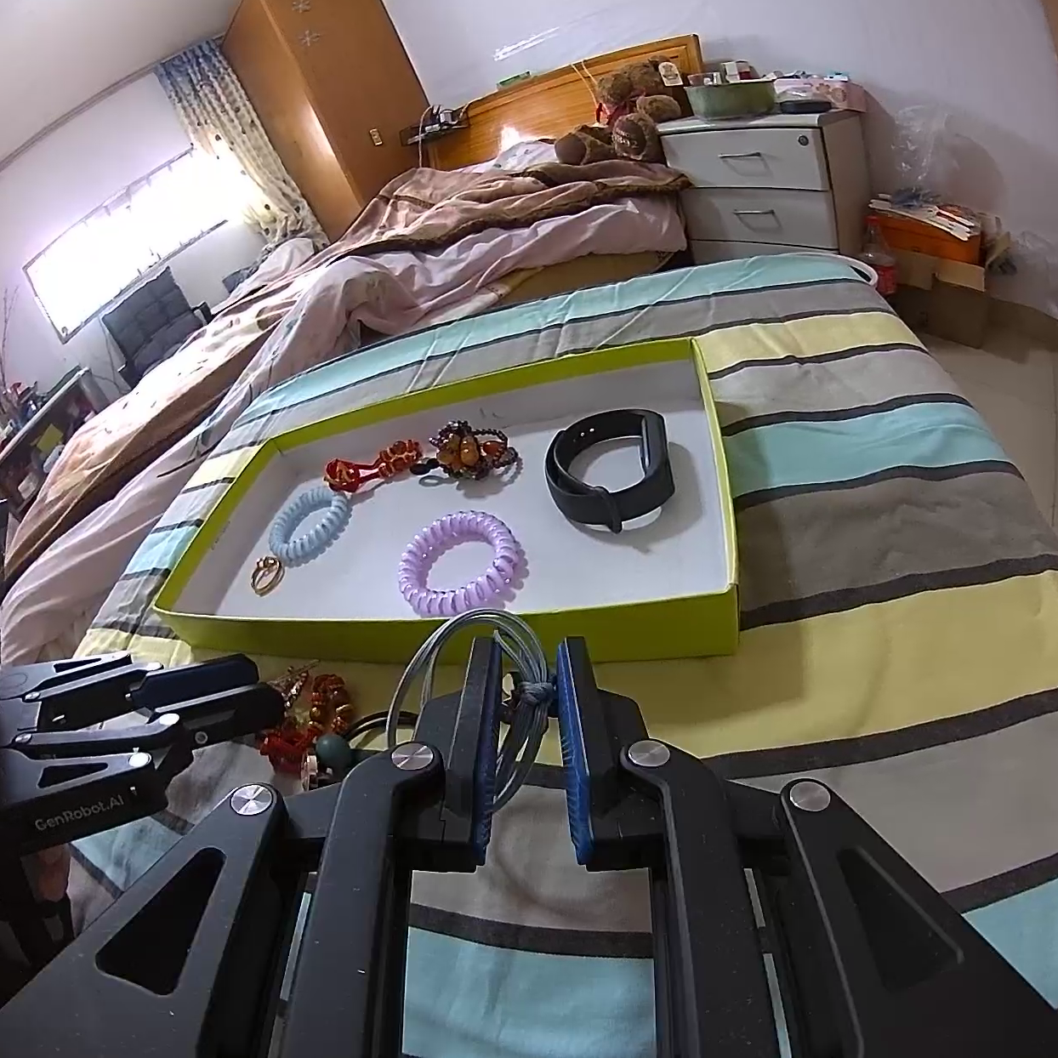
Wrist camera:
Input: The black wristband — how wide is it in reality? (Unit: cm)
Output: 5.1
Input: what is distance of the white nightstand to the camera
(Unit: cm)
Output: 82.6
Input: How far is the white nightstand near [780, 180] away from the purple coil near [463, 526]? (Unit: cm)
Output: 109.2
